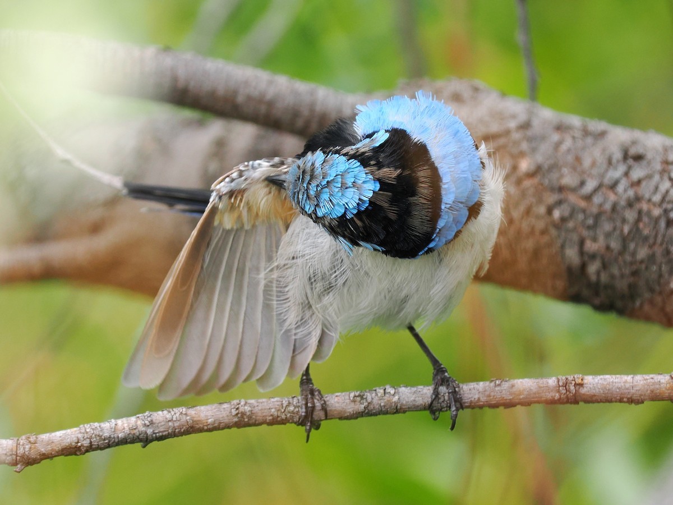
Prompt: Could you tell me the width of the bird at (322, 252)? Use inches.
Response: 3.0 inches.

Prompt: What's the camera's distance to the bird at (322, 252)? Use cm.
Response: 16.5 centimeters.

